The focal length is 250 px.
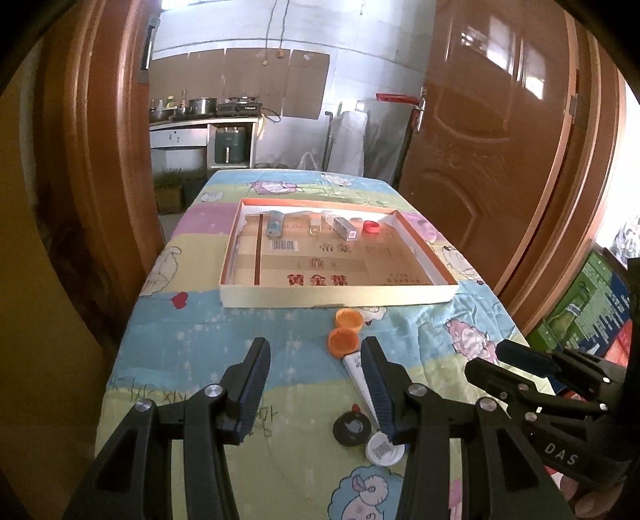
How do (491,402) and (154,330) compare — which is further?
(154,330)

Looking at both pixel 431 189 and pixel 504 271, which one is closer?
pixel 504 271

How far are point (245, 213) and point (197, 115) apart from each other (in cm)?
153.0

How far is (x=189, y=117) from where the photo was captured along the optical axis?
49.56 inches

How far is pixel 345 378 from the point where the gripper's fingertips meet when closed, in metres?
0.10

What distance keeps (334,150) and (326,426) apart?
162.1cm

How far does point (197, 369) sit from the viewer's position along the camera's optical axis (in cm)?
19.0

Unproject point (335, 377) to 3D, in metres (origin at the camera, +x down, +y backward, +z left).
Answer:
(0.089, -0.212, -0.017)

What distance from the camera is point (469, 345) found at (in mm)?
257

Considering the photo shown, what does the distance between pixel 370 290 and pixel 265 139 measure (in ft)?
6.72

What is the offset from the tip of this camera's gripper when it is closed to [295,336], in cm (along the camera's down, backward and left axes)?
(2.2, -11.0, 2.2)

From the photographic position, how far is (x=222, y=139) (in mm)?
1478

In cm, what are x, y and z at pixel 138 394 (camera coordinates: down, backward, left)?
(10.0, -15.4, 15.6)

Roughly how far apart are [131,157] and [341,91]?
2162 millimetres

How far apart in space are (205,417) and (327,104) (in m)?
2.32

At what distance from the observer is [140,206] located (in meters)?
0.24

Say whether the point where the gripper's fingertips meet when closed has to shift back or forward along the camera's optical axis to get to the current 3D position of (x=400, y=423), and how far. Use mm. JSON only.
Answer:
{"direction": "back", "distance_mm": 65}

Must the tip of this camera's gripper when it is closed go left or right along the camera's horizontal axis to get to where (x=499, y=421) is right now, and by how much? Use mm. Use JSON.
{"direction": "right", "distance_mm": 59}

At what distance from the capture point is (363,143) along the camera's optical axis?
1394 millimetres

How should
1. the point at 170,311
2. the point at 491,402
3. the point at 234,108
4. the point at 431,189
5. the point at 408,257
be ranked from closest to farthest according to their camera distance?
the point at 491,402 < the point at 170,311 < the point at 408,257 < the point at 431,189 < the point at 234,108

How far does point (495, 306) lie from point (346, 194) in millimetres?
416

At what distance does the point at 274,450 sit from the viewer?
15.1cm

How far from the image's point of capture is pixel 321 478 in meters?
0.14

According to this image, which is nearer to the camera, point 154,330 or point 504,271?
point 154,330

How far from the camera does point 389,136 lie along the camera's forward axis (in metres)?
1.43

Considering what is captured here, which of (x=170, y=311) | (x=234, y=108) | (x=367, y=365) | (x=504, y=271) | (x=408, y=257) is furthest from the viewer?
(x=234, y=108)

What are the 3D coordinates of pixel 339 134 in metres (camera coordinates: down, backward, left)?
(-0.933, -1.383, -0.139)
